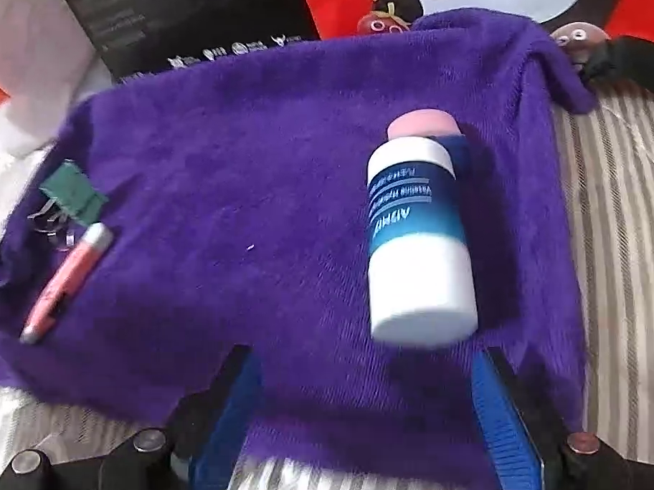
The blue-and-white Vaseline tube is approximately thirty-three millimetres in width.
The purple towel at <231, 167> appears at a camera distance of two hundred forty millimetres.
From the lens, the blue-and-white Vaseline tube is about one hundred thirty-three millimetres away.
